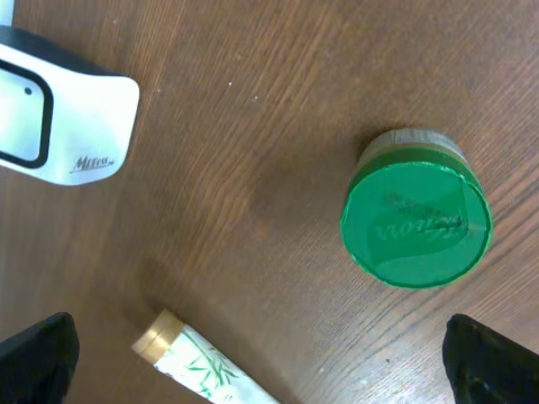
A tool is carried from the gold cap at (151, 347) straight over to the white barcode scanner. Does it head left or right in the picture?
Left.
If the wrist rolled 180 degrees so the camera is upside down, would the white barcode scanner show up to the right or left of the gold cap at (151, 347)?
Right.
